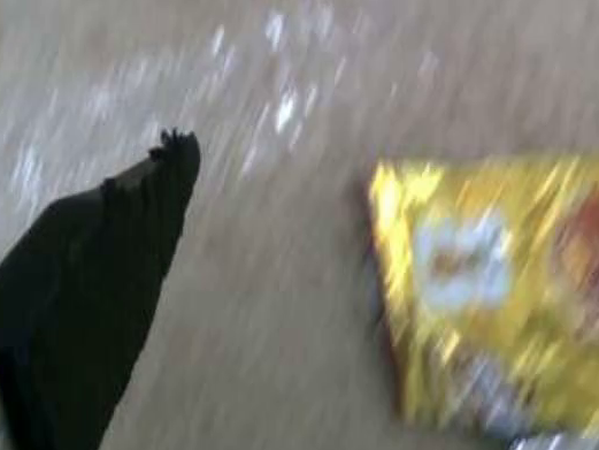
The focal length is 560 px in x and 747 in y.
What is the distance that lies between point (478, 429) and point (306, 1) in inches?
5.07

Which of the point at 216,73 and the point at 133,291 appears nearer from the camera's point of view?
the point at 133,291

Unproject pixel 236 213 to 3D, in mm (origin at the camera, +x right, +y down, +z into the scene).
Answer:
(-18, -3, 175)

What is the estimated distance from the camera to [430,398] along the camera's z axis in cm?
14.8

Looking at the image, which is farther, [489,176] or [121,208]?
[489,176]

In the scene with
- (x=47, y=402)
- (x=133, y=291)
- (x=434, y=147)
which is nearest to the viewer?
(x=47, y=402)

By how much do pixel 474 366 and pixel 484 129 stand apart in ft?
0.236

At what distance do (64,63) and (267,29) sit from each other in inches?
2.59

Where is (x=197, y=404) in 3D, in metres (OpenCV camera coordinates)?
(-0.025, 0.034, 0.155)

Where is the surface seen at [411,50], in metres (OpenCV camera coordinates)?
(0.042, -0.049, 0.204)

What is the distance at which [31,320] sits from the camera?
8.1 centimetres

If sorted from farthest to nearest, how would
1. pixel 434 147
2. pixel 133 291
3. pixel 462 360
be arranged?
pixel 434 147 → pixel 462 360 → pixel 133 291

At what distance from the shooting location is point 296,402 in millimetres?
155

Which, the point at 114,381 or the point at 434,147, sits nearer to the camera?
the point at 114,381

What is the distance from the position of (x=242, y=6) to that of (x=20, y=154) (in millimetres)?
80

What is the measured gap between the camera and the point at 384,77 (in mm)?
198

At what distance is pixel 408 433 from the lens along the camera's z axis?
0.501 ft

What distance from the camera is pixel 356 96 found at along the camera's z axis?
19.4 cm

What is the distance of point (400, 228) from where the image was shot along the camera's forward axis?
157 millimetres

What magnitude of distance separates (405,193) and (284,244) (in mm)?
38

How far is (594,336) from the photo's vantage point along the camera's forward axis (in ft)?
0.507

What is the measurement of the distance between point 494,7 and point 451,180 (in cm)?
8.4

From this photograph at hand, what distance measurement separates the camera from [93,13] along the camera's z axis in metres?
0.201
